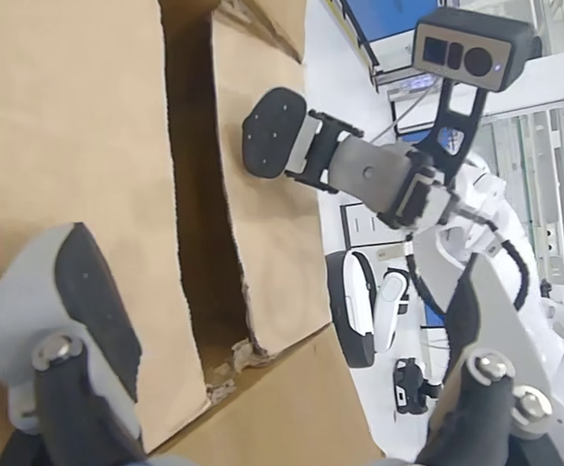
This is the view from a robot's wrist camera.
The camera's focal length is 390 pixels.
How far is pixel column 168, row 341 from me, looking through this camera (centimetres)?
Approximately 15.2 cm
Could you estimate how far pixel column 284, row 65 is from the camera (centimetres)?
Approximately 32.0 cm
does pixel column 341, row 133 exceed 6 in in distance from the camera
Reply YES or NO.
YES
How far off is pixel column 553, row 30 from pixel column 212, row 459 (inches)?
Approximately 252.6 in
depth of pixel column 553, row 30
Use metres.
Approximately 4.842 m
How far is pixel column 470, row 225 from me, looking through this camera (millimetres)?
Approximately 332 mm
